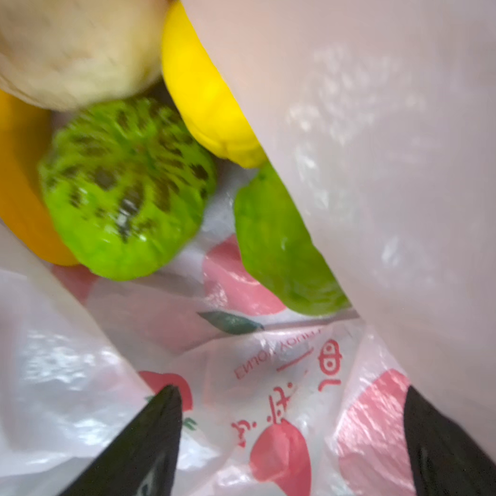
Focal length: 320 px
Want the green lumpy ball @ (x=128, y=186) closer to the image centre? Push it from which side, right or left?
A: left
B: right
Answer: A
Turn the picture a quarter turn counterclockwise: would the green lumpy ball @ (x=128, y=186) be above or below the long orange-yellow banana @ (x=3, y=157)?
A: below
B: above
Answer: B
To look directly at the long orange-yellow banana @ (x=3, y=157), should a person sharing the camera's viewpoint turn right or left?
A: right
B: left
Answer: B
